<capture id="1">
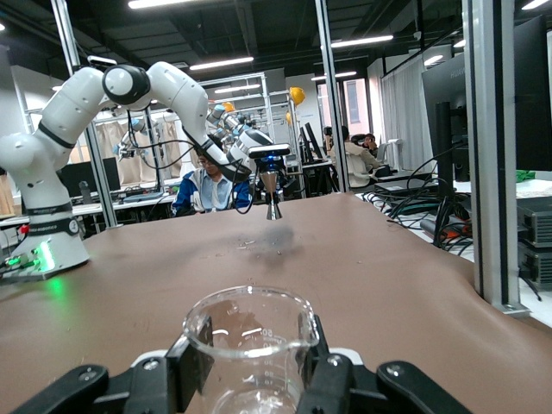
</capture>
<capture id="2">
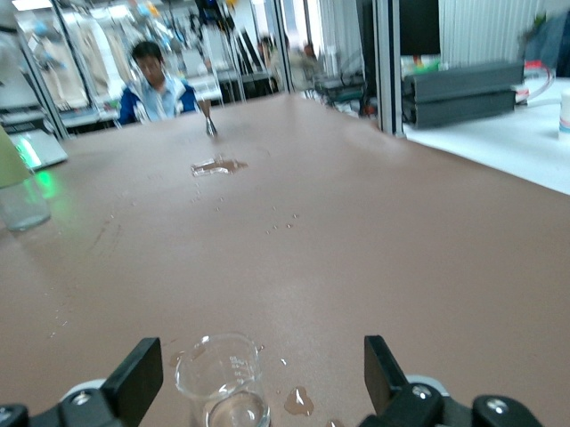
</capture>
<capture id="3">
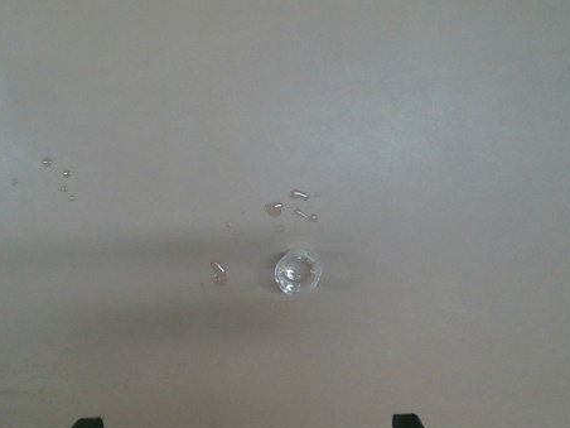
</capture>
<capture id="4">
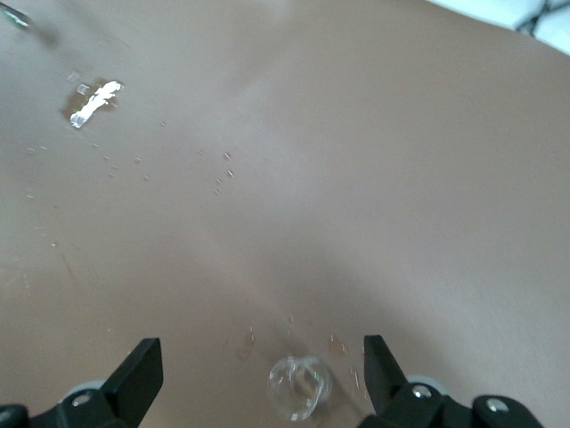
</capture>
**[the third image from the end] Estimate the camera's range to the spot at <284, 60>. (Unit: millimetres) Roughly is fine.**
1747

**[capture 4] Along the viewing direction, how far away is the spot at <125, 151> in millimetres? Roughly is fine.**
570

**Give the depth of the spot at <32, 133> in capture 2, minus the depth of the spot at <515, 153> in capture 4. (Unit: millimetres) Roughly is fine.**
706

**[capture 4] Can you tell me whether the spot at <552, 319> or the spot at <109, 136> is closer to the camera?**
spot at <552, 319>

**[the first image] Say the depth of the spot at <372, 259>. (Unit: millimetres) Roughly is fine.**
713

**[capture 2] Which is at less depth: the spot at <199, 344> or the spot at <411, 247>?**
spot at <199, 344>

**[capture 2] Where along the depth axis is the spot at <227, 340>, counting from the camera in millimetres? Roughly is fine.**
300

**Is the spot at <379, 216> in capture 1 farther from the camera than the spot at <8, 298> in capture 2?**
Yep.

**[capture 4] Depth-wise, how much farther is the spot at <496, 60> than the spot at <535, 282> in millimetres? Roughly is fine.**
70

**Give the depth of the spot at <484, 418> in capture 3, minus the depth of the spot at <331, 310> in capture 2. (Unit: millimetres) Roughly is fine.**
306

